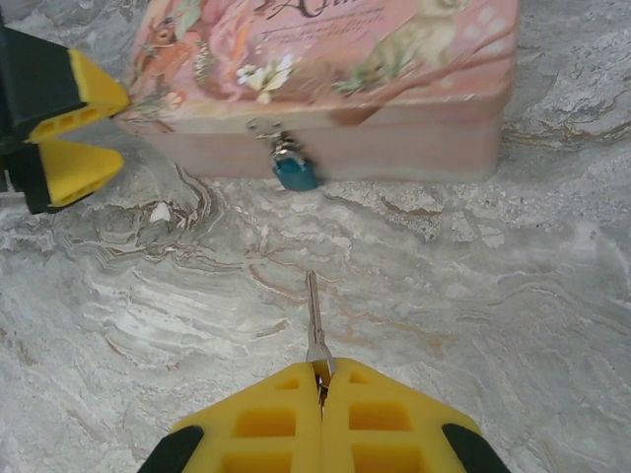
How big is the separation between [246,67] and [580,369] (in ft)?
0.784

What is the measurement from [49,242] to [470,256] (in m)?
0.372

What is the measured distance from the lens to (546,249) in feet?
0.699

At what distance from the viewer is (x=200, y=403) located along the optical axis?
257 mm

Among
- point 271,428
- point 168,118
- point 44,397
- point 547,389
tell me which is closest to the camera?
point 271,428

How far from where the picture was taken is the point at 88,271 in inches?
13.13

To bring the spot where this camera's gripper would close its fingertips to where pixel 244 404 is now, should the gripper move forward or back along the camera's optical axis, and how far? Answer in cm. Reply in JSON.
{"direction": "back", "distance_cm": 2.2}

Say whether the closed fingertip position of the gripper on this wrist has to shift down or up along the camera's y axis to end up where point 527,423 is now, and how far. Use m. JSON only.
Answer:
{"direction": "down", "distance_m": 0.058}

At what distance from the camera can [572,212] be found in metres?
0.214

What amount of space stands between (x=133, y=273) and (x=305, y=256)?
0.498 feet

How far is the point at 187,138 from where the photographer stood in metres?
0.250

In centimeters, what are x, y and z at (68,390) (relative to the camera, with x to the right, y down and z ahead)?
(-19.5, 12.1, 29.9)

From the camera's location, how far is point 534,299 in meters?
0.207

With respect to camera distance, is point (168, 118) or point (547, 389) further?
point (168, 118)

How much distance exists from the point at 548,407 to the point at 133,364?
270 mm

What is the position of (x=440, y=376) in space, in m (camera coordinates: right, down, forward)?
(0.068, 0.077, 0.212)

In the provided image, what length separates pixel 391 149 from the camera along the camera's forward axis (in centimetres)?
21.8

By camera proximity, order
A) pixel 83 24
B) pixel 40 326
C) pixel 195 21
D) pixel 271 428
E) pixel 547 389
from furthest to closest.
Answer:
pixel 83 24 > pixel 40 326 > pixel 195 21 > pixel 547 389 > pixel 271 428

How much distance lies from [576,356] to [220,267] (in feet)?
0.743

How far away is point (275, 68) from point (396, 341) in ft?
0.558

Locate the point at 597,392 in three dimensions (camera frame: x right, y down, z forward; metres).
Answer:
(0.137, 0.076, 0.185)

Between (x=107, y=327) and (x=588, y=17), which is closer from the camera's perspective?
(x=588, y=17)

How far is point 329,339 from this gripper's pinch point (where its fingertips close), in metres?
0.149

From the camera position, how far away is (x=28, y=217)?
0.389 meters

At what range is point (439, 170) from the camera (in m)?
0.234

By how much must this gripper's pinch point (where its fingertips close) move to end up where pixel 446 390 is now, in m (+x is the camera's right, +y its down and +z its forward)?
(0.069, 0.048, 0.115)

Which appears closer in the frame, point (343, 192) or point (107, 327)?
point (343, 192)
